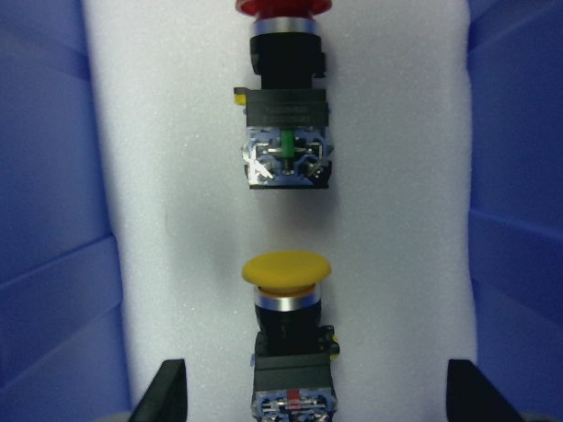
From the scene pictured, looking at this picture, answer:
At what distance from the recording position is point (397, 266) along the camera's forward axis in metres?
0.20

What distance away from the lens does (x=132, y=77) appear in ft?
0.65

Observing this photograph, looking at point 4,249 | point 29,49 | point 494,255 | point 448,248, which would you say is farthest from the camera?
point 448,248

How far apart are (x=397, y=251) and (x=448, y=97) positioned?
0.245 ft

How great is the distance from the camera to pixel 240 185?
20.3 cm

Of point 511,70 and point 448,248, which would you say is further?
point 448,248

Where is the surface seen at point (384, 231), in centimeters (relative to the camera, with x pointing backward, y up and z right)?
(-20.4, -1.0, 4.9)

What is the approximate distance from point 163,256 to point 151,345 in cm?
4.5

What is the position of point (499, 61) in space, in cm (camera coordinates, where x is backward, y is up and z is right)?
(-16.6, 5.9, 8.6)

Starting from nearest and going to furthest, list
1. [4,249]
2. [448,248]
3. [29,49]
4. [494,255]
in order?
1. [4,249]
2. [29,49]
3. [494,255]
4. [448,248]

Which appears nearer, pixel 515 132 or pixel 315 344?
pixel 515 132

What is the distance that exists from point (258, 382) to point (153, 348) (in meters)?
0.06

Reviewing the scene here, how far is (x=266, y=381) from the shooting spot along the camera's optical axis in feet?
0.59

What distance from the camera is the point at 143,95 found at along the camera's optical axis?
0.20 metres

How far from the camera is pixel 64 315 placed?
16.2 centimetres

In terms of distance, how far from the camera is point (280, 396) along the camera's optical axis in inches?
7.15

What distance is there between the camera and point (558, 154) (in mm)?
135

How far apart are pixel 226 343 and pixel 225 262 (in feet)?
0.14

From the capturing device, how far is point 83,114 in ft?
0.62

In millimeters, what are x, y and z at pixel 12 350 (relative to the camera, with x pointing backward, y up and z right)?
(-133, -44, -84)

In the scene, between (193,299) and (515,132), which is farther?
(193,299)

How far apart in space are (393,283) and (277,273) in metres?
0.06

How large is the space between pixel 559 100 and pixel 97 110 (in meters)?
0.19
